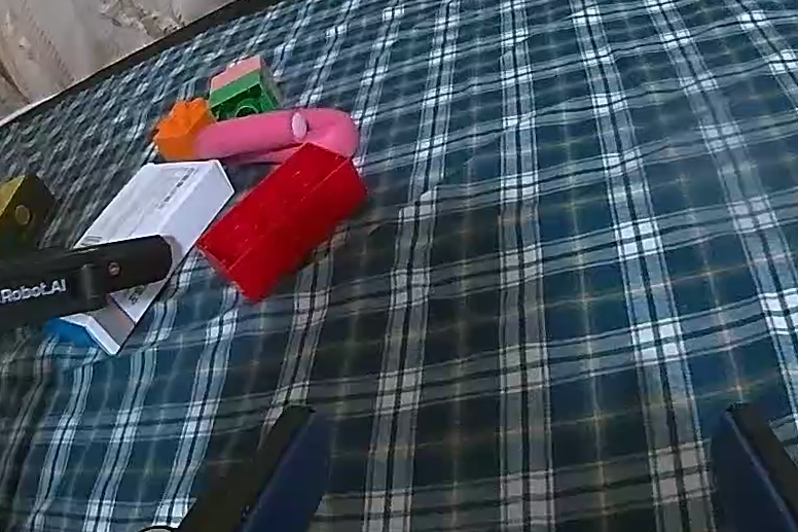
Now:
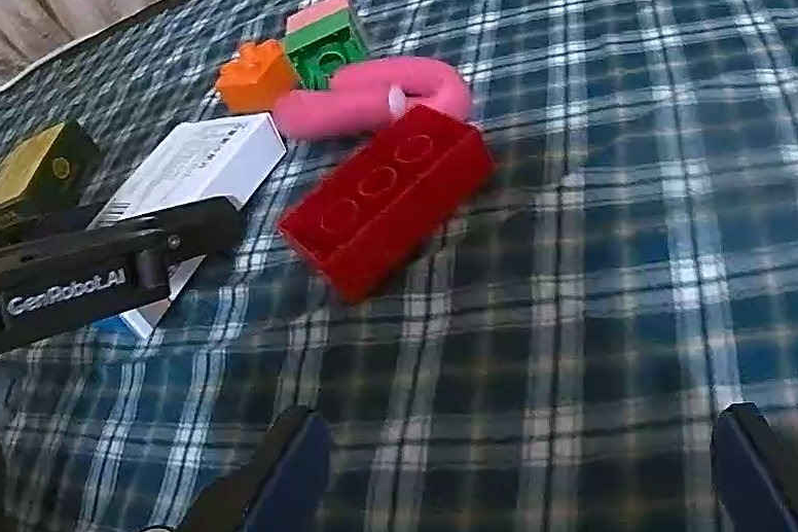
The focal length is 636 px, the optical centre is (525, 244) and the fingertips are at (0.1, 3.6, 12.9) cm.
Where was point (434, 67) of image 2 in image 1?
[329, 114]
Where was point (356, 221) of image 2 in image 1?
[253, 237]
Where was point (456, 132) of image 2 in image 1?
[334, 163]
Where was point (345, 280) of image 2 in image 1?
[245, 283]
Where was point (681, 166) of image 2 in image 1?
[517, 178]
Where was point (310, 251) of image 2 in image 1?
[219, 263]
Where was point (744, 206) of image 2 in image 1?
[563, 205]
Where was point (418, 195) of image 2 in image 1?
[301, 213]
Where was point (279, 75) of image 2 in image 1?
[204, 128]
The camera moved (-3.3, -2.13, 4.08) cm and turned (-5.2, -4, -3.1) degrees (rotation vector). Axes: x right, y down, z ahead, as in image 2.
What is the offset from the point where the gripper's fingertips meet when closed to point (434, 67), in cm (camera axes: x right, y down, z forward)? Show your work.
In image 1: (329, 114)
Lens distortion: too large to triangulate
Estimated depth ~ 22.3 cm
Right of the camera ~ -3.3 cm
Down from the camera ~ -6.4 cm
Offset = (right, down, depth) - fingertips = (-3.3, -6.4, 22.3) - (0.1, 3.6, 12.9) = (-3.4, -10.0, 9.4) cm
Between the fingers? no
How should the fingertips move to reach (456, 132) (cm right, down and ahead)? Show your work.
In image 1: (334, 163)
Lens distortion: too large to triangulate
Estimated depth ~ 19.4 cm
Right of the camera = (x - centre x) * depth / focal length = (456 - 525) * 19.4 / 636 = -2.1 cm
Down from the camera = (y - centre y) * depth / focal length = (132 - 244) * 19.4 / 636 = -3.4 cm
Offset = (right, down, depth) - fingertips = (-2.1, -3.4, 19.4) - (0.1, 3.6, 12.9) = (-2.2, -7.0, 6.5) cm
Between the fingers? no
